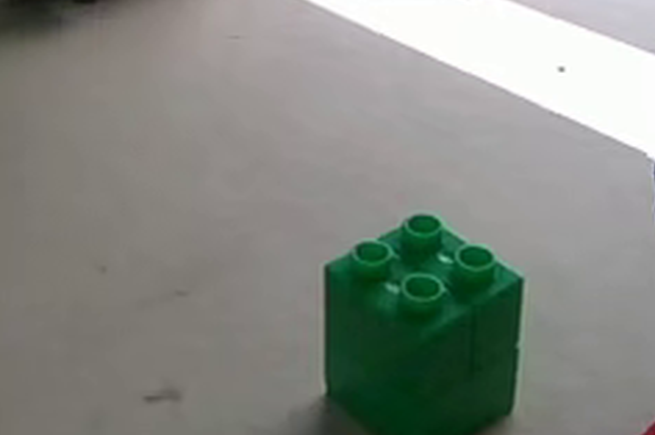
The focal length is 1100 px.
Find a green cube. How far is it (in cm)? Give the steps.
Pixel: (423, 344)
Edges: (326, 338), (520, 338)
Span in pixels = 520 - 326 = 194 px
True span ≈ 4.4 cm
Depth = focal length · true span / span in pixels = 1100 · 4.4 / 194 = 24.9 cm
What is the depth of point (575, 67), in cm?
40.3
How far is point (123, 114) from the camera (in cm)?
39.0
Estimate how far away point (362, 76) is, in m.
0.411
